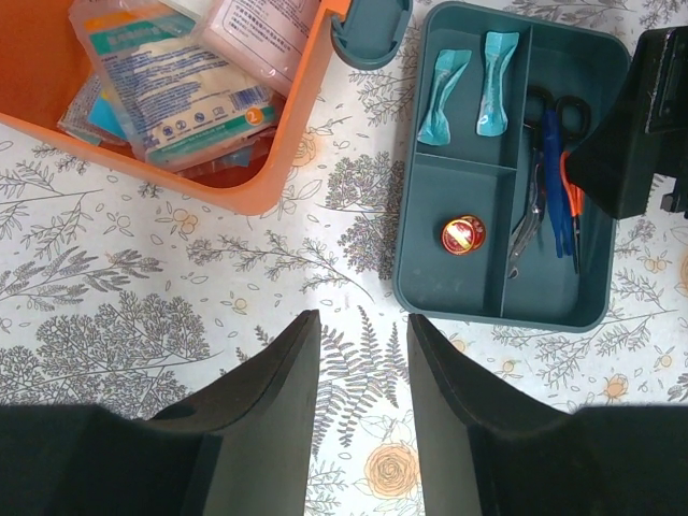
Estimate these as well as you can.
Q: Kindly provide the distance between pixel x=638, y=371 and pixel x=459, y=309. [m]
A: 0.155
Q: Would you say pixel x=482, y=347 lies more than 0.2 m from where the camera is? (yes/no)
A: yes
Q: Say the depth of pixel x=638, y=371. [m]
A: 0.344
